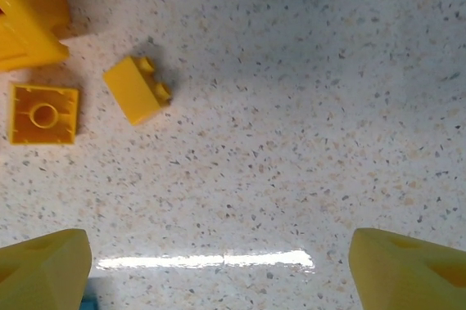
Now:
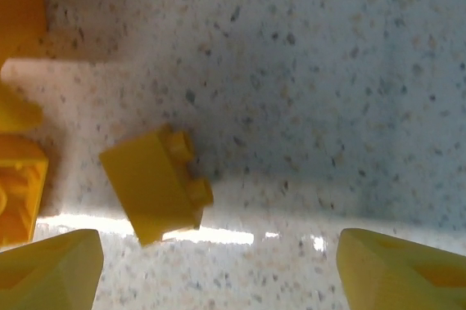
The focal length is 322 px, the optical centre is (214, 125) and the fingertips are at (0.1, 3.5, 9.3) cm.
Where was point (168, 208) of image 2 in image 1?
[143, 100]
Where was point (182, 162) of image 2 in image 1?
[148, 74]
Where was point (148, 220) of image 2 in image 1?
[133, 109]
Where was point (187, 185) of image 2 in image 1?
[153, 87]
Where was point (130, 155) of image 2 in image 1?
[117, 71]
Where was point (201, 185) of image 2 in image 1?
[161, 86]
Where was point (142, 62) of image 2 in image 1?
[121, 27]
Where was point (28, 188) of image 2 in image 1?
[69, 114]
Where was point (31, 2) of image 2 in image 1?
[60, 5]
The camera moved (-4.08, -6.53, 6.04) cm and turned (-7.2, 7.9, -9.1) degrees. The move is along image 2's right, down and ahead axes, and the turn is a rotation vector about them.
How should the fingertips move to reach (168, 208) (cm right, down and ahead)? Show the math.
Match in image 1: (143, 100)
Lens distortion: small
Without the rotation = (143, 100) rotated by (7.2, -7.9, 9.1) degrees = (101, 42)
Disparity in y = 42 − 208 = -166 px
Pixels from centre = 42 − 125 = -83 px
Depth = (focal length × move down − pixels from centre × move ahead) / disparity = (322 × (-6.53) − (-83) × 6.04) / (-166) = (-2102.66 − (-501.32)) / (-166) = -1601.34 / (-166) = 9.6 cm
Right of the camera = (x − centre x) × depth / focal length = (168 − 214) × 9.6 / 322 = -1.4 cm
Down from the camera = (y − centre y) × depth / focal length = (208 − 125) × 9.6 / 322 = 2.5 cm
From the fingertips = (right, down, depth) − fingertips = (-1.4, 2.5, 9.6) − (0.1, 3.5, 9.3) = (-1.5, -1.0, 0.3) cm
Would the fingertips close on that exact spot? maybe
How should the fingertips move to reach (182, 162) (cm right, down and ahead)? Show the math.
Match in image 1: (148, 74)
Lens distortion: small
Without the rotation = (148, 74) rotated by (7.2, -7.9, 9.1) degrees = (110, 14)
Disparity in y = 14 − 162 = -148 px
Pixels from centre = 14 − 125 = -111 px
Depth = (focal length × move down − pixels from centre × move ahead) / disparity = (322 × (-6.53) − (-111) × 6.04) / (-148) = (-2102.66 − (-670.44)) / (-148) = -1432.22 / (-148) = 9.7 cm
Right of the camera = (x − centre x) × depth / focal length = (182 − 214) × 9.7 / 322 = -1.0 cm
Down from the camera = (y − centre y) × depth / focal length = (162 − 125) × 9.7 / 322 = 1.1 cm
From the fingertips = (right, down, depth) − fingertips = (-1.0, 1.1, 9.7) − (0.1, 3.5, 9.3) = (-1.1, -2.4, 0.4) cm
Would the fingertips close on that exact spot? no
